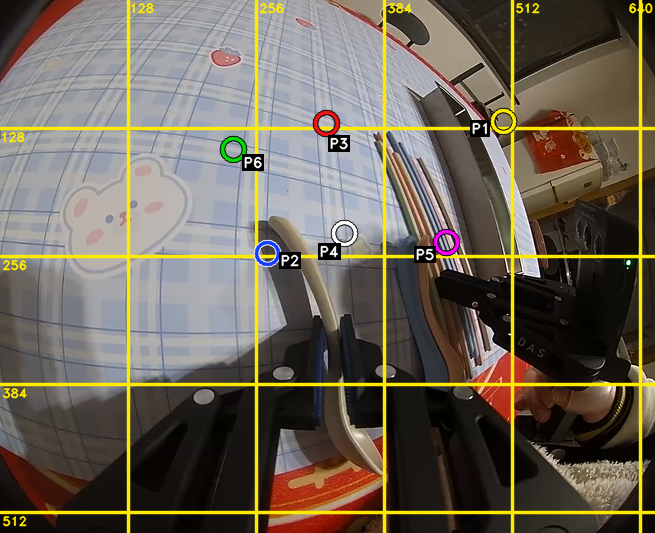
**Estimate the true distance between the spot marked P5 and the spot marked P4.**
~4.6 in

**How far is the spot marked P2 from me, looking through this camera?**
~4.9 in

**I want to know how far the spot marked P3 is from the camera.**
~6.7 in

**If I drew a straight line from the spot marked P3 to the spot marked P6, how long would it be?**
~3.2 in

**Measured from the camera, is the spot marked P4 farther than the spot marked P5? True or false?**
false

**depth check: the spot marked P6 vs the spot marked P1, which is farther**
the spot marked P1

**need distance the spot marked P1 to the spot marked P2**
~87.4 in

